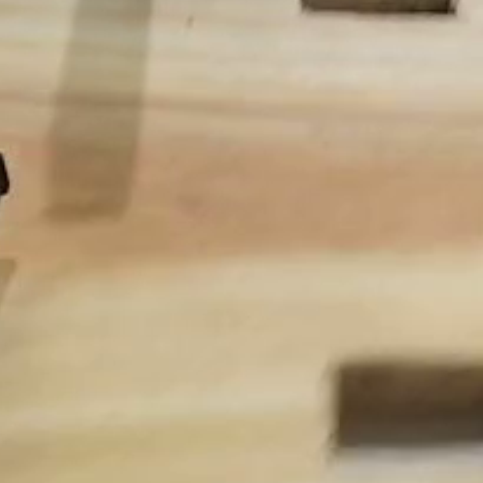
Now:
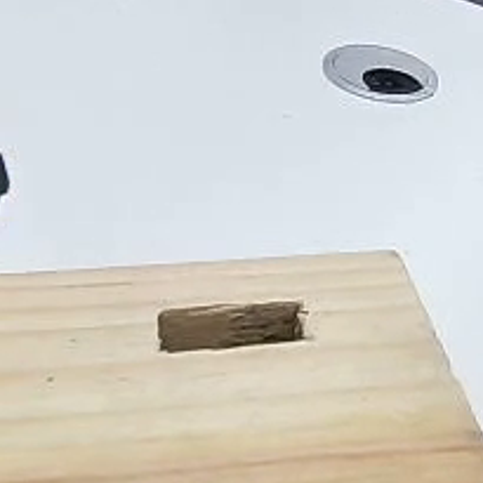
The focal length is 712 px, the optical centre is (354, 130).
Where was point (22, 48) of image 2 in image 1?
out of view
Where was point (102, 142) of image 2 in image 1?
out of view
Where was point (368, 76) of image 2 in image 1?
out of view
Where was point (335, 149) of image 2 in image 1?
out of view
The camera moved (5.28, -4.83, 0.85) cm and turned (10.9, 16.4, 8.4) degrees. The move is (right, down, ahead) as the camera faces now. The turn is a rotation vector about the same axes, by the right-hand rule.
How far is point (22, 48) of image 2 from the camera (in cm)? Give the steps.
Match in image 1: out of view, so can't triangulate
Depth by eye ~ 30.8 cm
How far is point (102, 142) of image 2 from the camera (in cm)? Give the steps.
Match in image 1: out of view, so can't triangulate
Depth by eye ~ 26.1 cm
